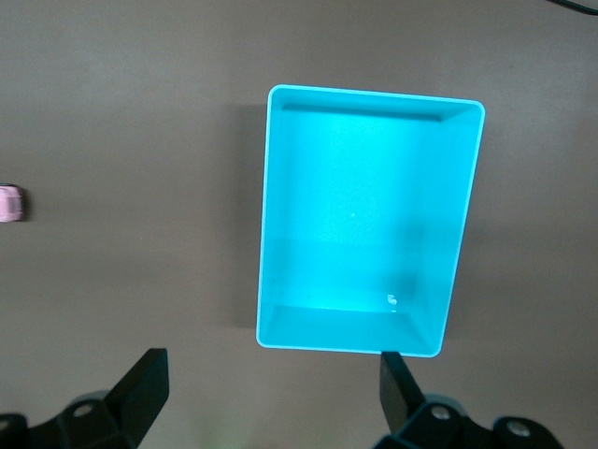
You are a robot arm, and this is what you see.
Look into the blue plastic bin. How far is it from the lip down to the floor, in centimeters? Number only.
10.0
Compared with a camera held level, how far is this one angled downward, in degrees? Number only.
77
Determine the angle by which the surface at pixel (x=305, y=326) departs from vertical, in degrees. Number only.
2
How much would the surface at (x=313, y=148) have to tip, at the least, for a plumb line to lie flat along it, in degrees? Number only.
89
